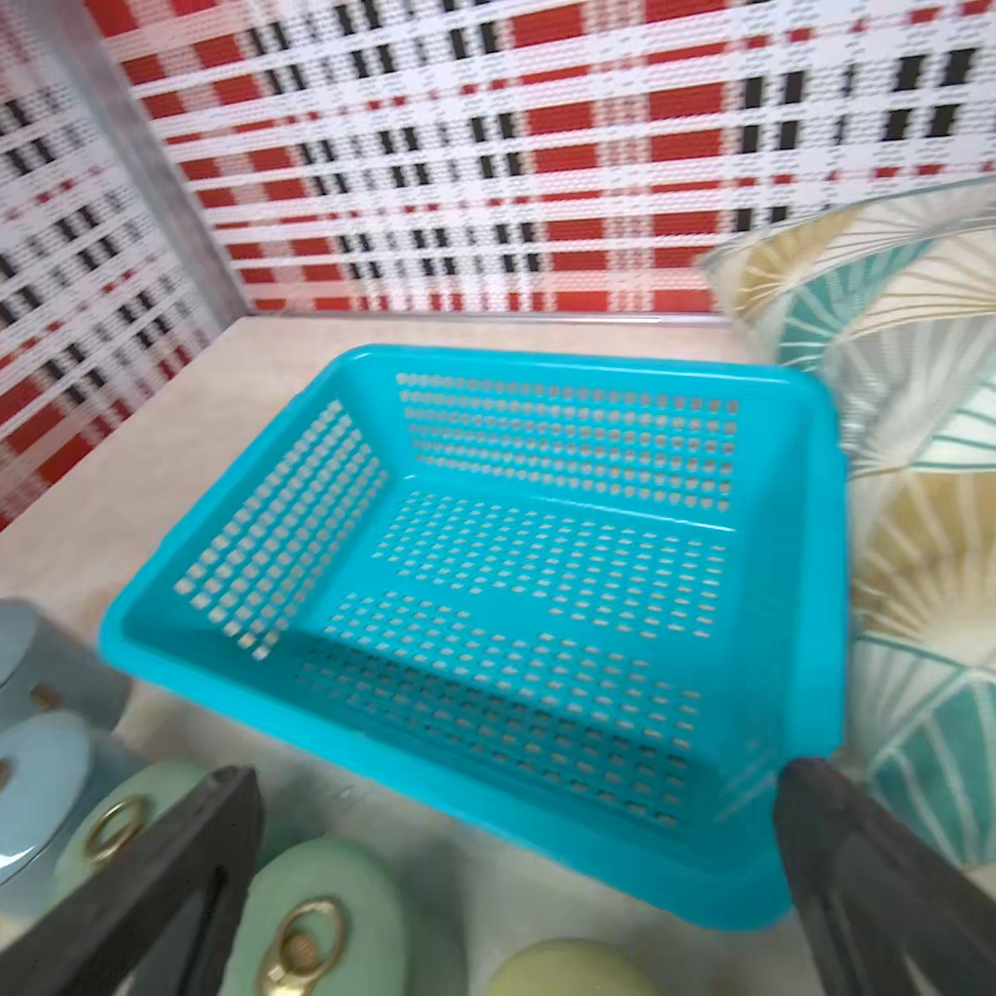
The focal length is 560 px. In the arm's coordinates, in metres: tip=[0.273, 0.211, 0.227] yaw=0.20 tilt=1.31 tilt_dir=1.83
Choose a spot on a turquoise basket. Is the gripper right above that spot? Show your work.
Turquoise basket: at (781, 449)
Where the gripper would land: (597, 975)
Offset right in the image ≈ 0.134 m
Offset up in the image ≈ 0.229 m
Image right, in the arm's axes = (cos(yaw), sin(yaw)) = (cos(0.20), sin(0.20)) = (0.980, 0.199)
Image up, in the arm's axes = (-sin(yaw), cos(yaw)) = (-0.199, 0.980)
Move = offset right × image right + offset up × image up = 0.134 × (0.980, 0.199) + 0.229 × (-0.199, 0.980) = (0.086, 0.251) m
New position = tip + move = (0.273, 0.211) + (0.086, 0.251) = (0.359, 0.462) m
Distance to move = √(0.086² + 0.251²) = 0.265 m
Lined up (within 0.02 m)? 0.265 ≥ 0.02, so no
